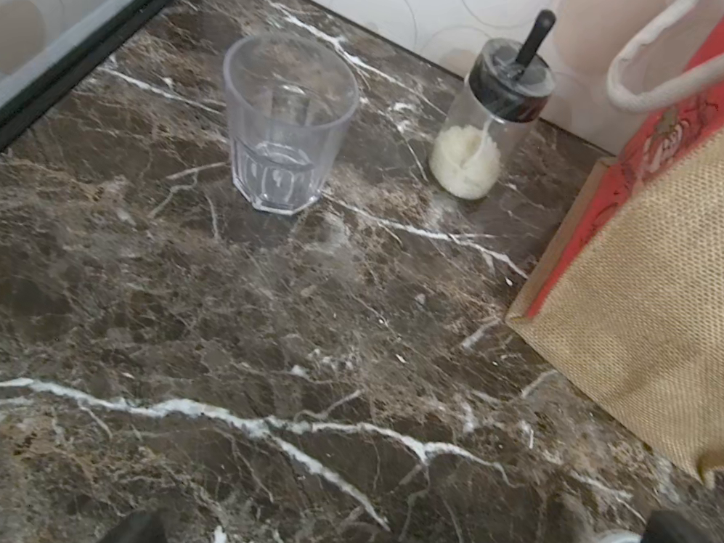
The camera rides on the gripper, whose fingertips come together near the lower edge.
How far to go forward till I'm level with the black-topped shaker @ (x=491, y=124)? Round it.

About 31 centimetres

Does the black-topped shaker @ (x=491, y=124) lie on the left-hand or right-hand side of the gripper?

Right

